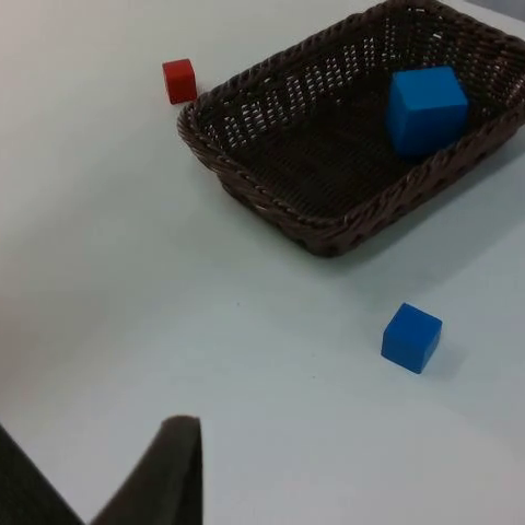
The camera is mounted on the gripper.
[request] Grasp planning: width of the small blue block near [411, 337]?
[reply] 3.4 centimeters
